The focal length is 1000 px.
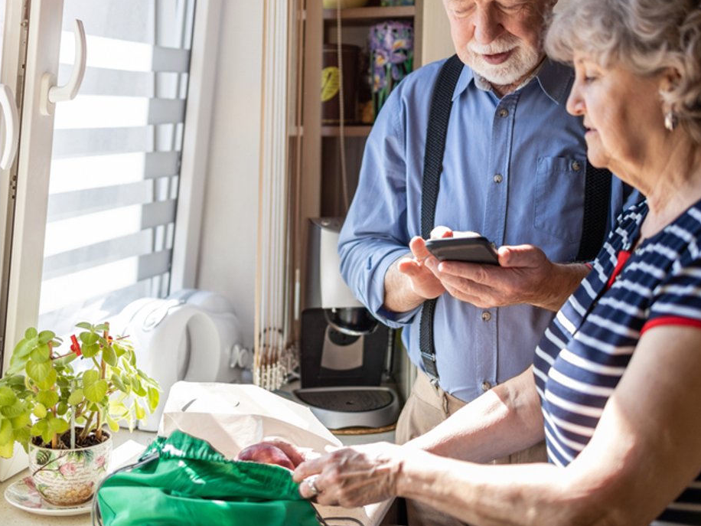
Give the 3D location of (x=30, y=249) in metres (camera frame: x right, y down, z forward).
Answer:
(-0.56, -0.02, 1.75)

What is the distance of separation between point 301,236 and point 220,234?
251 millimetres

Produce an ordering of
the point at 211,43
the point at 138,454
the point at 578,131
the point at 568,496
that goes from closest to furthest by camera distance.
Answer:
the point at 568,496 → the point at 578,131 → the point at 138,454 → the point at 211,43

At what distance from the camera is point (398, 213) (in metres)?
1.74

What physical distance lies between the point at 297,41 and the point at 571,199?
968 millimetres

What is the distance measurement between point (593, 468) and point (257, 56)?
5.75ft

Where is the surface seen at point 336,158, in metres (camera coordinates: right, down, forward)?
(-0.04, -0.26, 2.50)

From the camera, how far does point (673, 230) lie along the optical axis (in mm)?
1004

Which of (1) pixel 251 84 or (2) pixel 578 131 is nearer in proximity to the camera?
(2) pixel 578 131

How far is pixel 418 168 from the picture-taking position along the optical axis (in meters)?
1.70

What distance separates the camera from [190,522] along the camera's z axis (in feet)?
4.18

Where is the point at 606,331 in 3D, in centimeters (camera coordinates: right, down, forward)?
(26, 7, 104)

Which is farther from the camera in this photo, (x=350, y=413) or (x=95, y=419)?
(x=350, y=413)

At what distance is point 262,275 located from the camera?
227 cm

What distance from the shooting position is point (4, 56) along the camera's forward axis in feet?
5.41

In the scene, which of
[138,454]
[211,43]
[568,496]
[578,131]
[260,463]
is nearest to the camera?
[568,496]

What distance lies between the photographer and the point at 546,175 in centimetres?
159

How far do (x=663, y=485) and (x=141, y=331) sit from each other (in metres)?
1.34

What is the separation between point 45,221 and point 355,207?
0.56m

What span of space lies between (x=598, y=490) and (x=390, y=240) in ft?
2.83

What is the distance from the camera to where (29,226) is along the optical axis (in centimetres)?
174

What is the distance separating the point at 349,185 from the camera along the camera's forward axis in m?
2.53

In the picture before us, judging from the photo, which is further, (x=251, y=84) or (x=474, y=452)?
(x=251, y=84)
